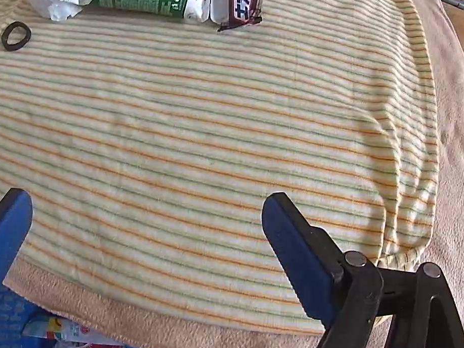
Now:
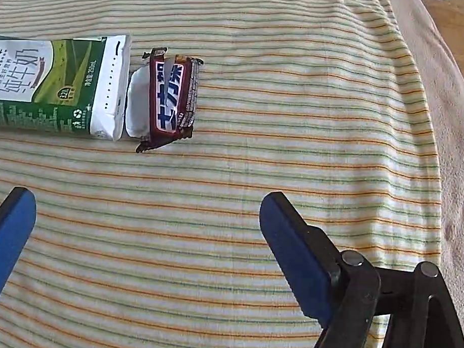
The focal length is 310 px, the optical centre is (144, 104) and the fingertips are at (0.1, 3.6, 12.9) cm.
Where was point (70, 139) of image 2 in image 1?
[163, 21]
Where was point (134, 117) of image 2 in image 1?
[215, 10]
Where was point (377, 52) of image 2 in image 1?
[391, 6]
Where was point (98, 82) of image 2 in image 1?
out of view
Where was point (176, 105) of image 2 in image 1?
[248, 4]
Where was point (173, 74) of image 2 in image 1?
out of view
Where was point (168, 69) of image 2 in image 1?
out of view
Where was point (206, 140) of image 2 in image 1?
[268, 31]
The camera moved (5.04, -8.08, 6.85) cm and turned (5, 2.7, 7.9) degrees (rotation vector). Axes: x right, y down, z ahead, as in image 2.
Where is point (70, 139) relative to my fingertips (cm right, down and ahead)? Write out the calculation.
Match in image 1: (163, 21)
Lens distortion: small
With the camera's turn undone = (163, 21) rotated by (-5, -2.7, -7.9) degrees = (139, 49)
Parallax in y = 49 - 139 = -90 px
Pixels from centre = 49 - 104 = -55 px
Depth = (focal length * move down - pixels from centre * move ahead) / parallax = (310 * (-8.08) - (-55) * 6.85) / (-90) = (-2504.8 - (-376.75)) / (-90) = -2128.05 / (-90) = 23.6 cm
Right of the camera: about -5.8 cm
Down from the camera: about 2.7 cm
From the fingertips = (right, down, depth) - fingertips = (-5.8, 2.7, 23.6) - (0.1, 3.6, 12.9) = (-5.9, -0.9, 10.7) cm
Between the fingers? no
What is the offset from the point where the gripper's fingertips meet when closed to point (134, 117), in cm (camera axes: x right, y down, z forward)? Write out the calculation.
Match in image 1: (215, 10)
Lens distortion: too large to triangulate
Depth: about 21.5 cm
Right of the camera = (x - centre x) * depth / focal length = (134 - 144) * 21.5 / 310 = -0.7 cm
Down from the camera = (y - centre y) * depth / focal length = (117 - 104) * 21.5 / 310 = 0.9 cm
From the fingertips = (right, down, depth) - fingertips = (-0.7, 0.9, 21.5) - (0.1, 3.6, 12.9) = (-0.8, -2.7, 8.6) cm
Between the fingers? no
